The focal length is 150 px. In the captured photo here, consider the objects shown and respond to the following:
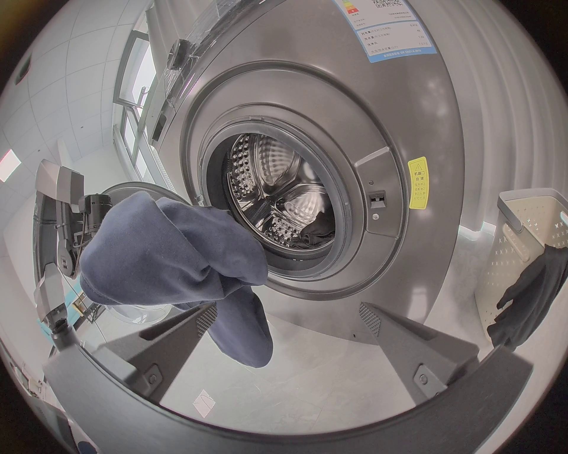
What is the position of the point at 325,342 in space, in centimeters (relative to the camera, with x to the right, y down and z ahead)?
(13.7, 38.7, 42.3)

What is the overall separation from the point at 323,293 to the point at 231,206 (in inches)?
12.46

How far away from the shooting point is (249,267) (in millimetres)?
190

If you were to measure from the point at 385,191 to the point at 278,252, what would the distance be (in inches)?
12.15

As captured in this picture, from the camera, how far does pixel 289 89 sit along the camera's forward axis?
0.441 ft

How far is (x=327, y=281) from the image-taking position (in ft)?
0.92

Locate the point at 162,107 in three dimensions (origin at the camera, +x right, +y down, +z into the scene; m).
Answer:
(-0.252, -0.246, 0.212)

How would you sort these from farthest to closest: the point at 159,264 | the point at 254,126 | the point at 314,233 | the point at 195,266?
the point at 314,233 → the point at 254,126 → the point at 195,266 → the point at 159,264

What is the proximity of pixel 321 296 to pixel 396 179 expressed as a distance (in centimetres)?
27.4

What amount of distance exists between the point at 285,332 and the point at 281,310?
0.362 feet

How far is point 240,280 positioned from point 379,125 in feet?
0.79

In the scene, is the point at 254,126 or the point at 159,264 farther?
the point at 254,126

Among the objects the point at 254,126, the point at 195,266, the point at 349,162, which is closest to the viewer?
the point at 195,266

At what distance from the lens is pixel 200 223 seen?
15.2 cm

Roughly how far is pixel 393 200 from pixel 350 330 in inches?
14.50

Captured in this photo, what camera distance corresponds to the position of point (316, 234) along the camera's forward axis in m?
0.43

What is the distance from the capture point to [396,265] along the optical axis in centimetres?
18.1

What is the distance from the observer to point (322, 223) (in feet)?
1.52

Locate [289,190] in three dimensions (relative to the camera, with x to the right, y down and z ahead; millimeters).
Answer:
(20, -134, 574)

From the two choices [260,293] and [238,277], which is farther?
[260,293]

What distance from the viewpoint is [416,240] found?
5.90 inches

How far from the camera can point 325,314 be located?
1.157 feet
